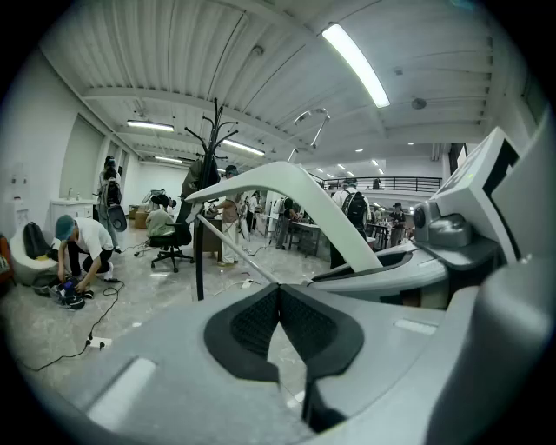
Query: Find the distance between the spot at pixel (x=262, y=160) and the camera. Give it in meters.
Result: Judging by eye, the spot at pixel (x=262, y=160) is 4.43 m from the camera.
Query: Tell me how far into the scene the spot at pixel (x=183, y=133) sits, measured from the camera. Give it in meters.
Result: From the lens, the spot at pixel (x=183, y=133) is about 2.97 m away.
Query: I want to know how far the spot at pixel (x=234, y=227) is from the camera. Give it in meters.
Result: The spot at pixel (x=234, y=227) has a depth from the camera of 1.98 m.
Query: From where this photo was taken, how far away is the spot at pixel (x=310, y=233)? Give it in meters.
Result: The z-distance from the camera to the spot at pixel (x=310, y=233) is 3.49 m.
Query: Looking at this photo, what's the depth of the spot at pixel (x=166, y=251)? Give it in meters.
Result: In this image, the depth of the spot at pixel (x=166, y=251) is roughly 1.76 m.
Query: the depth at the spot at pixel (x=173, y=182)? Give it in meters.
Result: The camera sees the spot at pixel (x=173, y=182) at a depth of 4.44 m.
